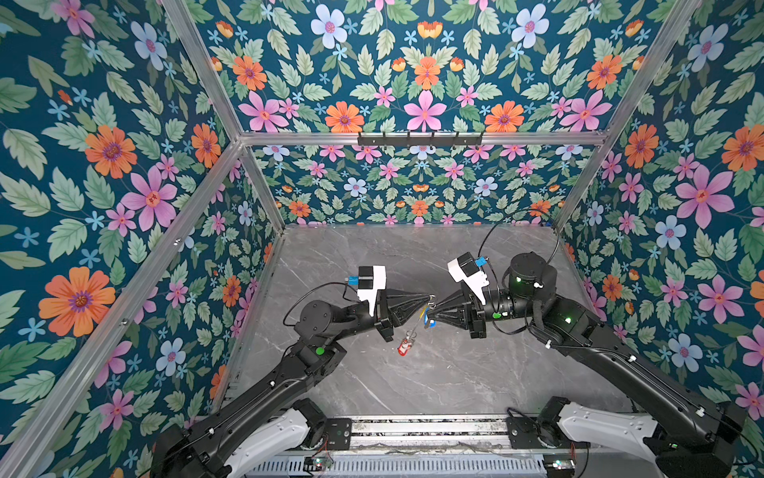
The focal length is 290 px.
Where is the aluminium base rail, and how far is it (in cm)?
(370, 435), 76.7 cm
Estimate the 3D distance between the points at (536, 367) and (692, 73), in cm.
84.0
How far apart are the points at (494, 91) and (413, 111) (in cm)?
24.3
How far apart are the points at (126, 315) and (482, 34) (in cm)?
101.4
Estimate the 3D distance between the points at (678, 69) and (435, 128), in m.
0.62
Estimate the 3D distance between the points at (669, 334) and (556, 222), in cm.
58.9
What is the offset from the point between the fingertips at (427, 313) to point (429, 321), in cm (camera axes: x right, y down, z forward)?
0.6, 1.9, 1.1
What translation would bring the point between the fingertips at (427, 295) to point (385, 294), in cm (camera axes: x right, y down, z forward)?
-7.8, -0.4, -0.6
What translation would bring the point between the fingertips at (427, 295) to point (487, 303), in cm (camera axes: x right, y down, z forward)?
10.7, 1.1, -2.1
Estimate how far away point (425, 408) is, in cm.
80.1
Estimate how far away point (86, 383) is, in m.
0.48
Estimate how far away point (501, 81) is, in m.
0.83
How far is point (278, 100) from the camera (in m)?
0.87
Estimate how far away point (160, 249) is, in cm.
64.5
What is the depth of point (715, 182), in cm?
64.1
